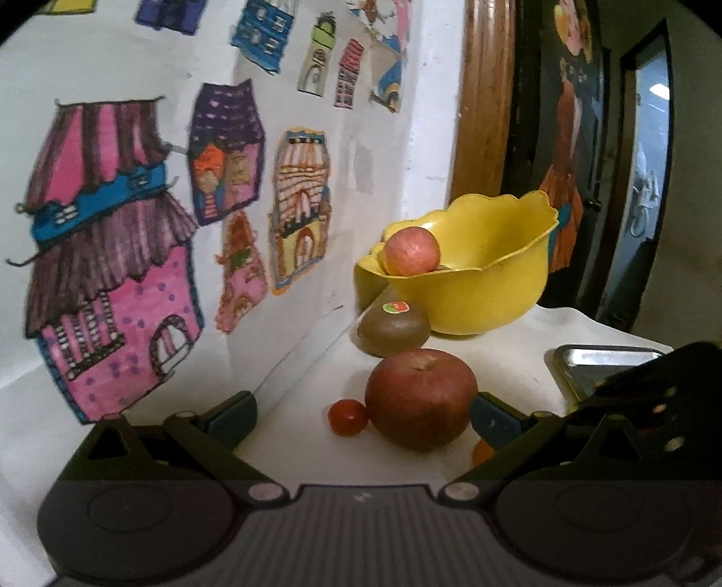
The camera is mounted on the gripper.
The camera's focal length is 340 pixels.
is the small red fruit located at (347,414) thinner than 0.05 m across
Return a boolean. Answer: True
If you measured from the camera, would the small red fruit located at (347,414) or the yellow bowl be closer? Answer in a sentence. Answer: Between the small red fruit located at (347,414) and the yellow bowl, the one that comes first in depth is the small red fruit.
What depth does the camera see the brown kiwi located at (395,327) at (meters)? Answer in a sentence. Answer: The brown kiwi located at (395,327) has a depth from the camera of 0.28 m.
